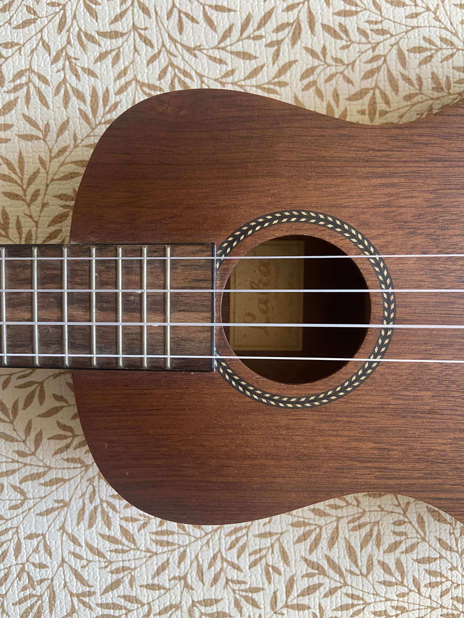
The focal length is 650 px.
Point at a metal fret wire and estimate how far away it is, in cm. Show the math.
Location: (118, 305)
Edges: (118, 245), (120, 366)
Apparent size = sqrt((120 - 118)^2 + (366 - 245)^2) = 121 px
Physical size: about 4.1 cm
Depth = focal length * physical size / apparent size = 650 * 4.1 / 121 = 22.0 cm
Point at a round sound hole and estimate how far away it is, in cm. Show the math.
Location: (295, 310)
Edges: (259, 375), (330, 243)
Apparent size = sqrt((330 - 259)^2 + (375 - 243)^2) = 150 px
Physical size: about 6.0 cm
Depth = focal length * physical size / apparent size = 650 * 6.0 / 150 = 26.0 cm
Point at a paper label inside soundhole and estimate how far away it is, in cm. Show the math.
Location: (268, 300)
Edges: (259, 348), (277, 240)
Apparent size = sqrt((277 - 259)^2 + (348 - 240)^2) = 109 px
Physical size: about 4.4 cm
Depth = focal length * physical size / apparent size = 650 * 4.4 / 109 = 26.2 cm
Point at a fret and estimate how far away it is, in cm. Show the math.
Location: (167, 306)
Edges: (167, 245), (167, 368)
Apparent size = 368 - 245 = 123 px
Physical size: about 4.2 cm
Depth = focal length * physical size / apparent size = 650 * 4.2 / 123 = 22.2 cm
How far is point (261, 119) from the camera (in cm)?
22.4
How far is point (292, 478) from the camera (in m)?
0.23
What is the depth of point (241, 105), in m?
0.22
